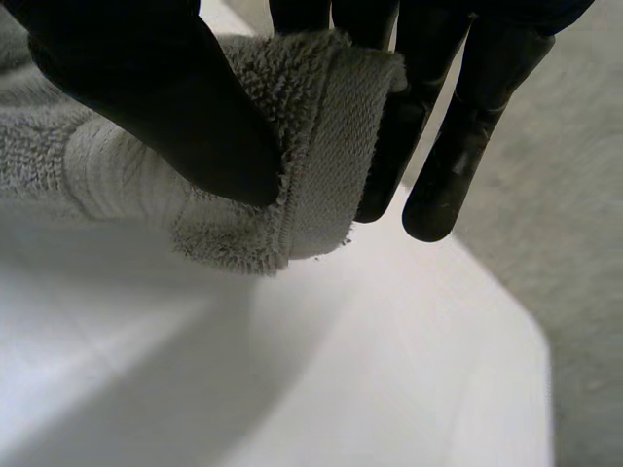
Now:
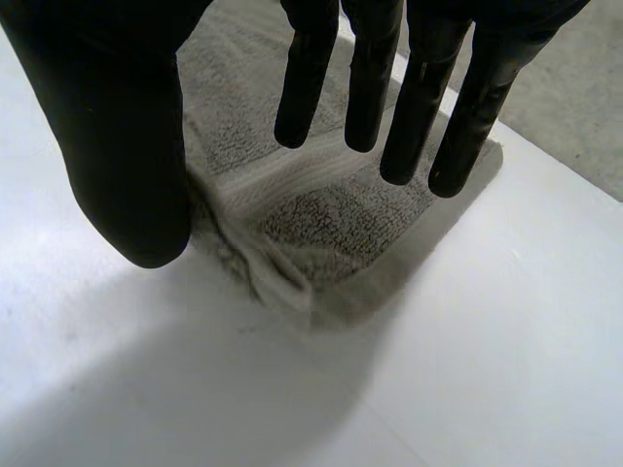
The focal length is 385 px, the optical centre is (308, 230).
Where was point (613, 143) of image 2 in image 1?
[472, 207]
